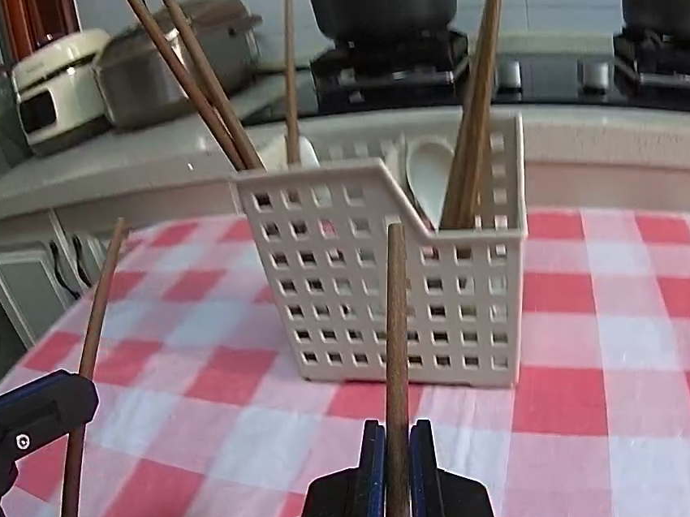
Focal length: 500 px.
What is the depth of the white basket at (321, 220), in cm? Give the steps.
Physical size ≈ 14.1 cm
Edges: (259, 255), (521, 250)
Apparent size = sqrt((521 - 259)^2 + (255 - 250)^2) = 262 px
Distance from the camera = focal length * physical size / apparent size = 500 * 14.1 / 262 = 26.9 cm
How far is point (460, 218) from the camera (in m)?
0.263
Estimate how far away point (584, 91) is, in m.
0.513
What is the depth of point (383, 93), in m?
0.615
